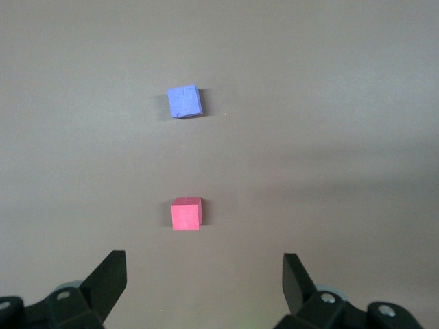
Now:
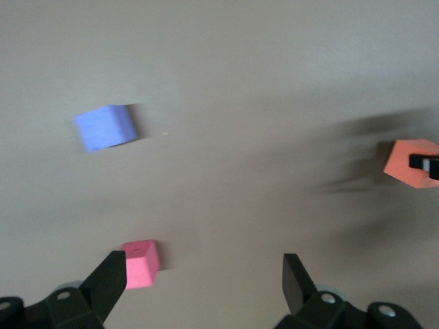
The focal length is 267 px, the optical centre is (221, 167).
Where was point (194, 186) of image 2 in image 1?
[240, 158]
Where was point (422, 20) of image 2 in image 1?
[423, 55]
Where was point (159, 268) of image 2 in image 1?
[201, 222]
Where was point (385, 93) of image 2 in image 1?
[392, 104]
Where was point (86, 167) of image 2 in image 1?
[160, 132]
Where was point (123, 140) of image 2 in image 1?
[197, 112]
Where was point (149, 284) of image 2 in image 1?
[197, 228]
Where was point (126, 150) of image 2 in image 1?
[193, 123]
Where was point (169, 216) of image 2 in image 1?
[217, 179]
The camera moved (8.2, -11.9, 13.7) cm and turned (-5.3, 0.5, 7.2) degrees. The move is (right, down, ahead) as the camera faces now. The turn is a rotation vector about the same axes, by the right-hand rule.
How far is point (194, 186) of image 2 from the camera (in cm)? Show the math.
In image 1: (240, 158)
Lens distortion: small
Without the rotation = (240, 158) rotated by (5.3, -0.5, -7.2) degrees = (235, 131)
Parallax in y = 131 - 186 = -55 px
Pixels from centre = 131 - 167 = -36 px
Depth = (focal length · move down - pixels from centre · move ahead) / parallax = (267 · (-11.9) - (-36) · 13.7) / (-55) = (-3177.3 - (-493.2)) / (-55) = -2684.1 / (-55) = 48.8 cm
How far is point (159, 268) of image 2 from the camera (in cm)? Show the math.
In image 1: (201, 222)
Lens distortion: small
Without the rotation = (201, 222) rotated by (5.3, -0.5, -7.2) degrees = (204, 199)
Parallax in y = 199 - 268 = -69 px
Pixels from centre = 199 - 167 = 32 px
Depth = (focal length · move down - pixels from centre · move ahead) / parallax = (267 · (-11.9) - 32 · 13.7) / (-69) = (-3177.3 - 438.4) / (-69) = -3615.7 / (-69) = 52.4 cm
